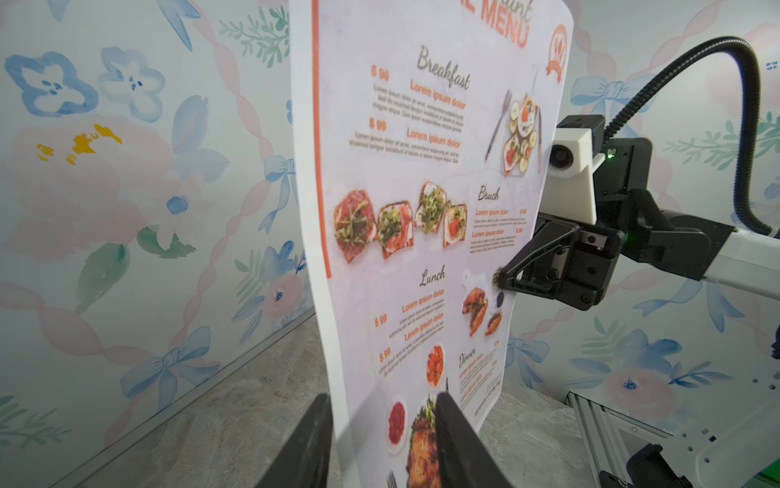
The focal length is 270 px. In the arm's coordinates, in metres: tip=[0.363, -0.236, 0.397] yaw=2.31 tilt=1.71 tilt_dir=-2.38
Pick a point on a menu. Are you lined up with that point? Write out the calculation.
Menu: pixel (429, 85)
Spot straight below the gripper: (371, 467)
Error right in the picture ~ 0.001 m
Error up in the picture ~ 0.047 m
Picture right, in the arm's axes = (cos(yaw), sin(yaw)) = (cos(2.31), sin(2.31)) = (-0.674, 0.739)
Picture up, in the arm's axes = (-sin(yaw), cos(yaw)) = (-0.739, -0.674)
Move = error right * picture right + error up * picture up = 0.001 * (-0.674, 0.739) + 0.047 * (-0.739, -0.674) = (-0.035, -0.031) m
New position = tip + move = (0.363, -0.236) + (-0.035, -0.031) = (0.328, -0.267) m
Distance to move = sqrt((-0.035)**2 + (-0.031)**2) = 0.047 m
Lined up (within 0.02 m)? 0.047 >= 0.02, so no
